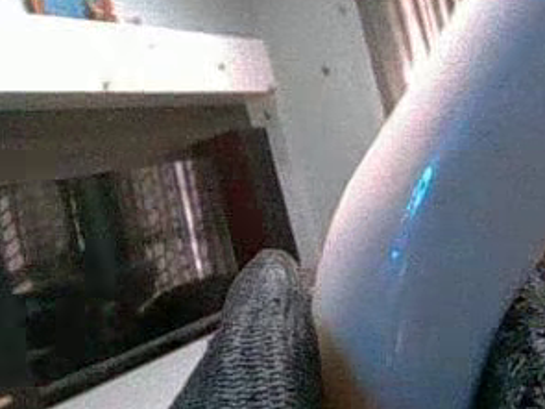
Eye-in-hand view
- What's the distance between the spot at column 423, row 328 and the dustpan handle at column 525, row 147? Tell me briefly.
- Around 2.0 centimetres.
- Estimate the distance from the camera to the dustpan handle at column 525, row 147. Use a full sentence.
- The dustpan handle at column 525, row 147 sits about 7.2 centimetres away.
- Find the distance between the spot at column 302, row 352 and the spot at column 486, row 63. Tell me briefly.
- 3.4 centimetres or so.
